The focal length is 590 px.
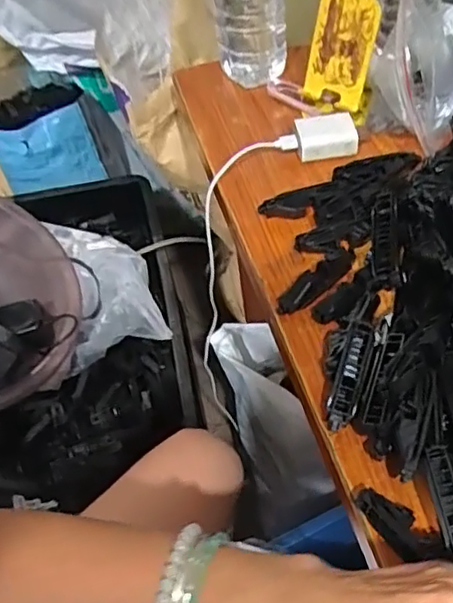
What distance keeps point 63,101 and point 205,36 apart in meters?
0.240

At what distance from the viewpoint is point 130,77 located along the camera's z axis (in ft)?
2.782

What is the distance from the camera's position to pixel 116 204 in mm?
1051

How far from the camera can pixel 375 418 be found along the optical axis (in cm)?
35.9

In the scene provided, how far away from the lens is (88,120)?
3.547 feet

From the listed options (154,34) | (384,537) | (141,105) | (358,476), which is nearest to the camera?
(384,537)

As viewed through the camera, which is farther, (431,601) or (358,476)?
(358,476)

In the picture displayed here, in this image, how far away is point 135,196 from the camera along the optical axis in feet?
3.405

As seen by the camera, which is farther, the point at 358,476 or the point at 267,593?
the point at 358,476

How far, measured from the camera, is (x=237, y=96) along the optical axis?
661mm

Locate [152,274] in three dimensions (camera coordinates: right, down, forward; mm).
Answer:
(-106, -32, 940)

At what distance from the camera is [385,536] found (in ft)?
1.064

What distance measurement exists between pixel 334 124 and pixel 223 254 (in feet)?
2.126

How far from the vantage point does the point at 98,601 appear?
29.7cm

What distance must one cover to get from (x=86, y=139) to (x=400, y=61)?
2.041 ft

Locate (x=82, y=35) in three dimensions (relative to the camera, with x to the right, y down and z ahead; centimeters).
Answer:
(-19.4, -36.2, 96.3)

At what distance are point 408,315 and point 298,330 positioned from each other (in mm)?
87

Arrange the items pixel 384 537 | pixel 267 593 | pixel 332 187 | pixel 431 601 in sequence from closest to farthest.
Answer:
pixel 431 601 < pixel 267 593 < pixel 384 537 < pixel 332 187

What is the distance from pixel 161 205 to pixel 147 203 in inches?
6.02

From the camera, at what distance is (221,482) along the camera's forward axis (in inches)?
19.47

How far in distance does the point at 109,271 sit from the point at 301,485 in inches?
15.97

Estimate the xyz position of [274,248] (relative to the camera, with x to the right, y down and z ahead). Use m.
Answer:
(0.044, -0.041, 0.521)

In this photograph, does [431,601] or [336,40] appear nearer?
[431,601]
